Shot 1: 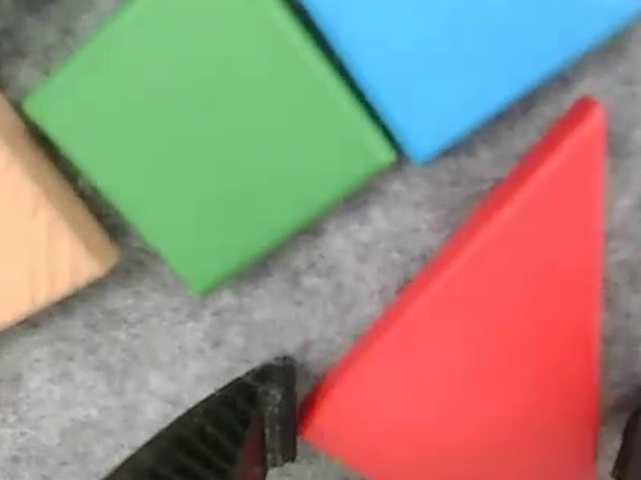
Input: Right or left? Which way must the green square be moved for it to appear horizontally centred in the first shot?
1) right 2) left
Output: 1
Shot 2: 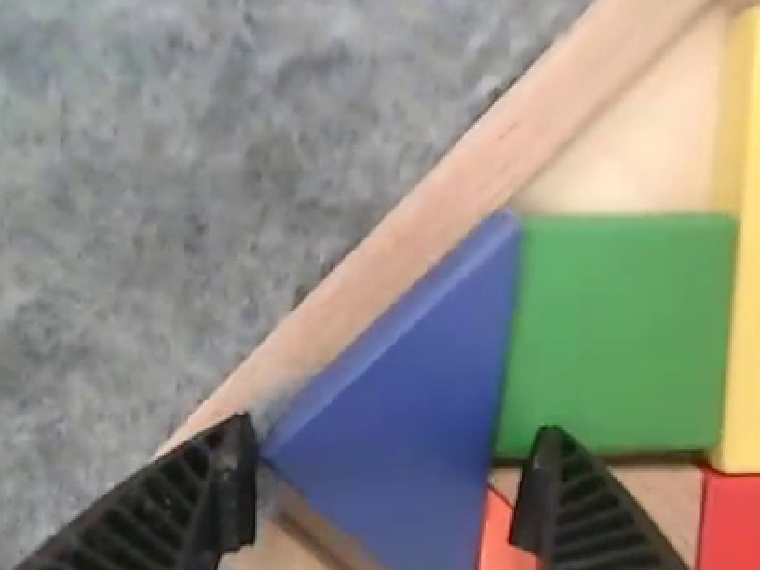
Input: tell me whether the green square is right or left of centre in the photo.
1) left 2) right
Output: 2
